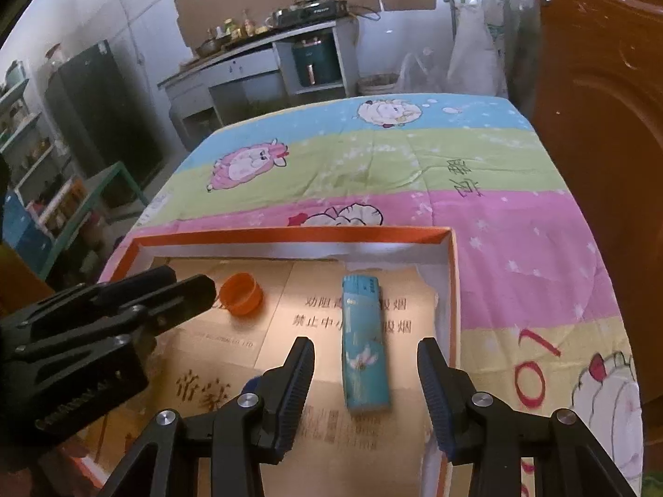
Q: how far away is the cartoon quilt located at (465, 164) from the camera in this shot
I need it in centimetres. Answer in JSON.
A: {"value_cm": 25.5}
Q: i wonder if the teal lighter located at (364, 357) is wider than 1 cm
Answer in JSON.
A: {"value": true}
Q: Range to the teal lighter located at (364, 357)? I need it in centimetres. Answer in JSON.
A: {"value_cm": 14.1}
